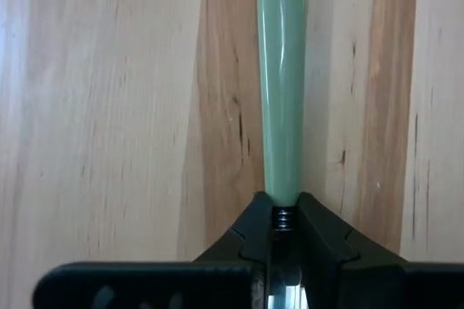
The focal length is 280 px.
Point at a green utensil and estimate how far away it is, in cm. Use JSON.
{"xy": [282, 96], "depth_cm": 9.0}
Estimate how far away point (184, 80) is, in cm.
10.5
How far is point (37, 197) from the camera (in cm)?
10.4
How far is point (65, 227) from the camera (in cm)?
10.4
